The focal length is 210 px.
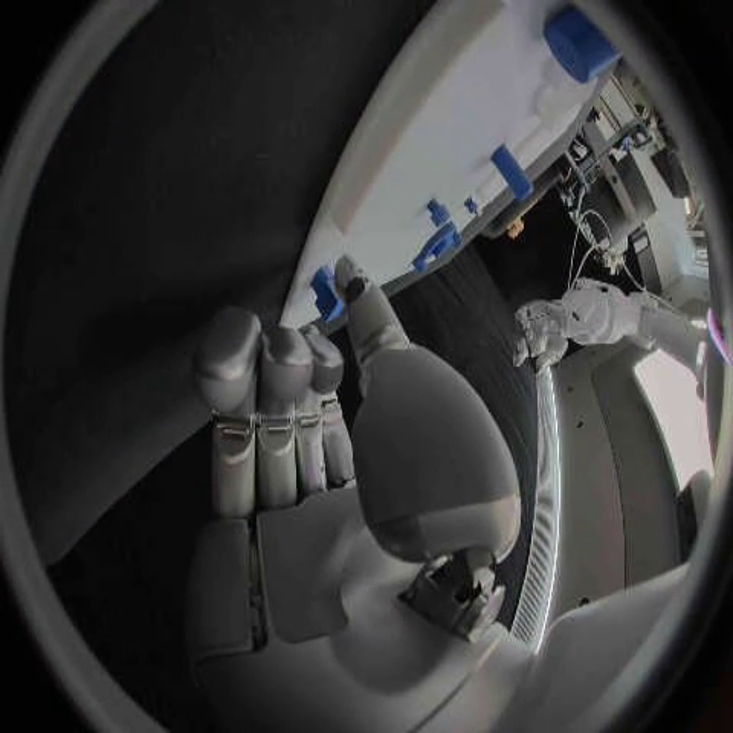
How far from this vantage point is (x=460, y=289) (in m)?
1.559

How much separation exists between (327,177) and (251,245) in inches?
1.73

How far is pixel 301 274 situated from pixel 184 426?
0.177 m

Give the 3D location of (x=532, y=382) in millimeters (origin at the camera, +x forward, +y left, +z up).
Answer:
(2012, -2100, -165)

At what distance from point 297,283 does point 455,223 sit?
27.6cm

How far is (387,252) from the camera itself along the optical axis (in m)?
0.194

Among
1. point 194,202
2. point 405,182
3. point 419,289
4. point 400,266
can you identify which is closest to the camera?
point 194,202

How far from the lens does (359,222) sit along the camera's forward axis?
0.307ft

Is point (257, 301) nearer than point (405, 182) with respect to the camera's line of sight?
No

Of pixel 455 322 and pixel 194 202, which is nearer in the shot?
pixel 194 202

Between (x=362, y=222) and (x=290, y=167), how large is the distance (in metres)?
0.043

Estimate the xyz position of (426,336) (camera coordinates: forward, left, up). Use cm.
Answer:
(105.9, -35.1, 12.3)

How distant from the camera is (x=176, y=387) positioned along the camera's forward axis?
0.112 meters

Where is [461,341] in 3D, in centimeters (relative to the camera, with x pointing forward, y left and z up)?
(126.9, -67.0, 13.0)

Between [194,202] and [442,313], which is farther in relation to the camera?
[442,313]

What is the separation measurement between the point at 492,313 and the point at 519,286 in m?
1.080

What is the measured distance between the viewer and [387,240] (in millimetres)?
166

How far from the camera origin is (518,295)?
235.6 centimetres

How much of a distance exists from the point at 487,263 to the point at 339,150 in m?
3.336

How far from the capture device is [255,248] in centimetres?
8.7

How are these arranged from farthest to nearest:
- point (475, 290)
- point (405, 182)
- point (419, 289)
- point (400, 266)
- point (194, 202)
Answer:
point (475, 290) → point (419, 289) → point (400, 266) → point (405, 182) → point (194, 202)

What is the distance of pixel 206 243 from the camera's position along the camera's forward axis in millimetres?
63

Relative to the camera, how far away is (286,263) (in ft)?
0.376
